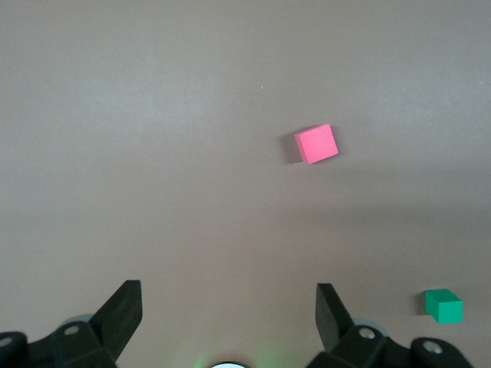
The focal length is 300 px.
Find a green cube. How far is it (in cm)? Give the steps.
Pixel: (444, 306)
Edges: (443, 288), (443, 323)
Size in pixels = 323 − 288 = 35 px
True size ≈ 7.4 cm
Depth = focal length × true size / size in pixels = 300 × 7.4 / 35 = 63.4 cm
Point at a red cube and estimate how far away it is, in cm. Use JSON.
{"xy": [316, 142], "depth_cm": 55.8}
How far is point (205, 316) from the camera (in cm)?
68.9
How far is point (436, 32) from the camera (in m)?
0.569
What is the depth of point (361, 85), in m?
0.590
